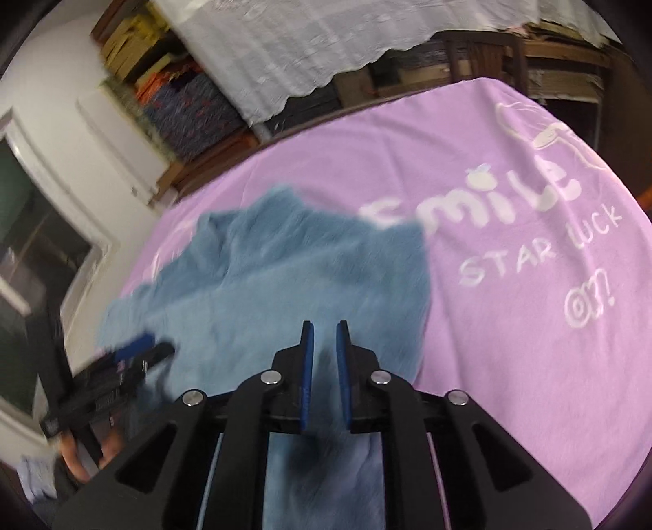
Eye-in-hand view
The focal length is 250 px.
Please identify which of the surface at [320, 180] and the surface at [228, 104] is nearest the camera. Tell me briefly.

That would be the surface at [320, 180].

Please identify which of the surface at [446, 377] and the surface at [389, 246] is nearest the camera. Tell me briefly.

That would be the surface at [446, 377].

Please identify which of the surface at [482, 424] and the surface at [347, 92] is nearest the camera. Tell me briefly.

That would be the surface at [482, 424].

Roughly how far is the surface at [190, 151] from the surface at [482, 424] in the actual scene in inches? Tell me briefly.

I get 64.8 inches.

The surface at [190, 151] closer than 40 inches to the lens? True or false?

False

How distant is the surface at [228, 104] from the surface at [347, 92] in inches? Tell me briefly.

That's roughly 23.9 inches.

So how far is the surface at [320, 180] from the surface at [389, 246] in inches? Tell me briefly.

7.2 inches or so.

